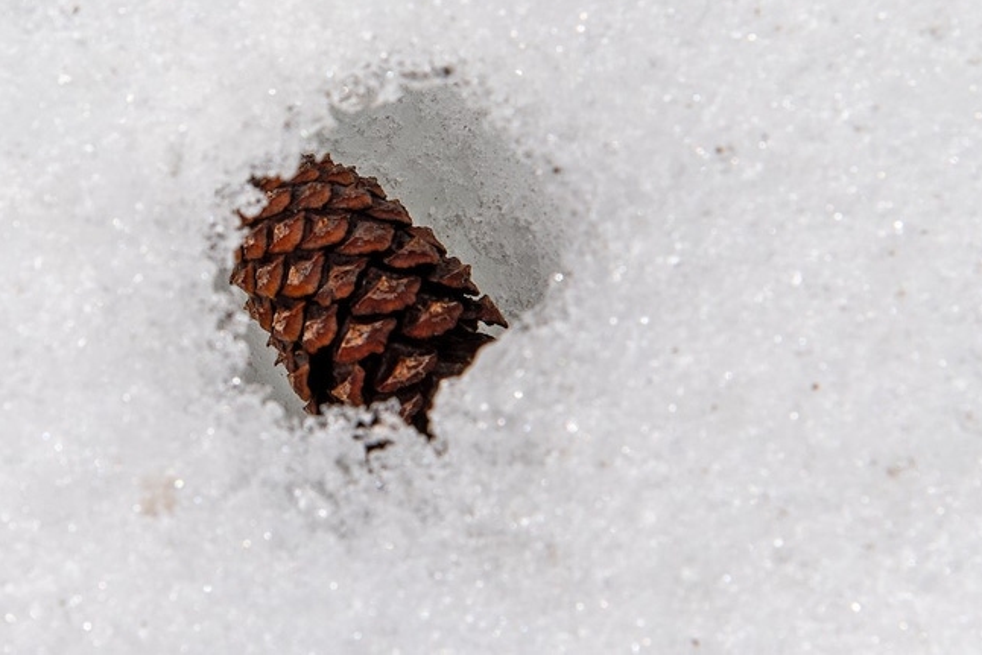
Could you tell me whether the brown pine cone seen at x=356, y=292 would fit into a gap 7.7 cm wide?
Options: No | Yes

Yes

